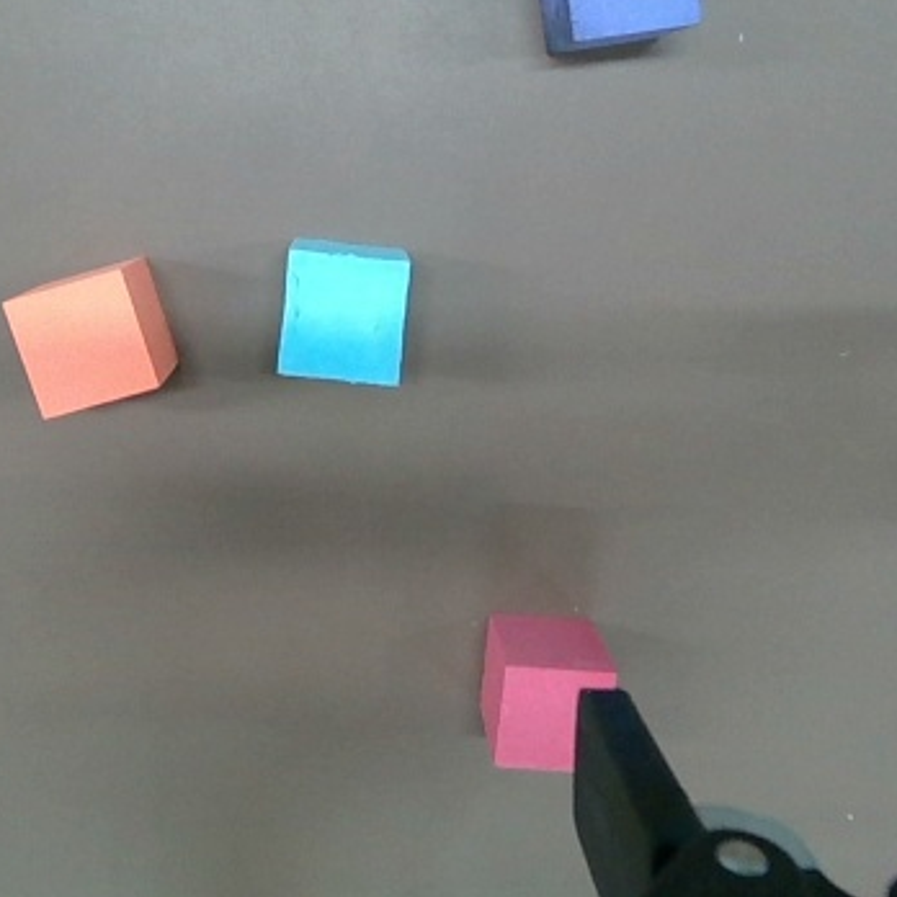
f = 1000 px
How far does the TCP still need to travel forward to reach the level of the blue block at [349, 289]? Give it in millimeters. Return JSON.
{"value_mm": 313}
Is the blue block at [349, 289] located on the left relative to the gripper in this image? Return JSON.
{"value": false}
